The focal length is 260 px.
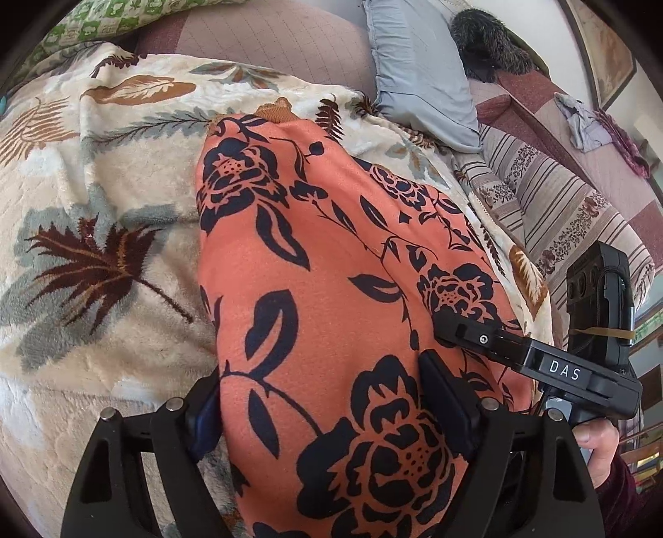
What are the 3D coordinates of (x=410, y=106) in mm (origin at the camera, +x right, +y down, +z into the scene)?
(160, -354, 396)

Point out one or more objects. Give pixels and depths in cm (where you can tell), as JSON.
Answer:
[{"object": "cream fleece blanket", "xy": [104, 186]}, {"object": "orange garment", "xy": [332, 297], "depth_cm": 9.4}, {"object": "grey-blue pillow", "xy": [418, 74], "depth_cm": 36.8}]

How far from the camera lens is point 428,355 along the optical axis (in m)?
0.104

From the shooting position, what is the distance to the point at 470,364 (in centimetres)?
13.8

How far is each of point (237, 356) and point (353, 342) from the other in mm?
42

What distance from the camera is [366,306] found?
104mm

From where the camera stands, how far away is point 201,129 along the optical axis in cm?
19.7

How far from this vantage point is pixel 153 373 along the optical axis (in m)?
0.088

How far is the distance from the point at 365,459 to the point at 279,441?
31 millimetres

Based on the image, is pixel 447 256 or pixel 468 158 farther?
pixel 468 158

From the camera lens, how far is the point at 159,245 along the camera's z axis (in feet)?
0.405

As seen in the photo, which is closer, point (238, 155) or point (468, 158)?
point (238, 155)

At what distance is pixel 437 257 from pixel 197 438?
190mm

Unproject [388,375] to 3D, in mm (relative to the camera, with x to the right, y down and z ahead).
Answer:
(23, 36, 95)

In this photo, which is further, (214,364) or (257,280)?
(214,364)

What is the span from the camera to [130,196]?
0.126 meters

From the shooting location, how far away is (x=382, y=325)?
0.343 feet

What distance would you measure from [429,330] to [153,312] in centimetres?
15.0
